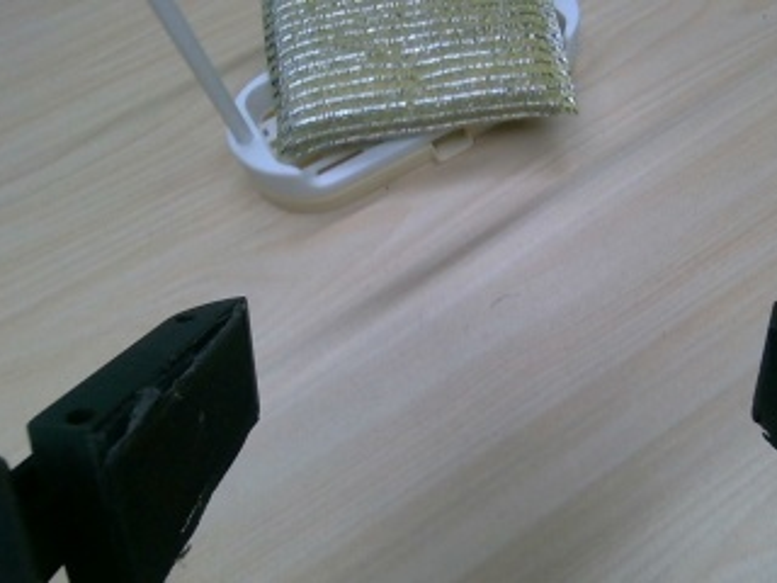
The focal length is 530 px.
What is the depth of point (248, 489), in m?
0.185
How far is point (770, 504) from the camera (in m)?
0.168
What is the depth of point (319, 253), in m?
0.223
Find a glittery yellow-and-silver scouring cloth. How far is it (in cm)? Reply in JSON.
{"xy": [389, 66], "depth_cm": 21.4}
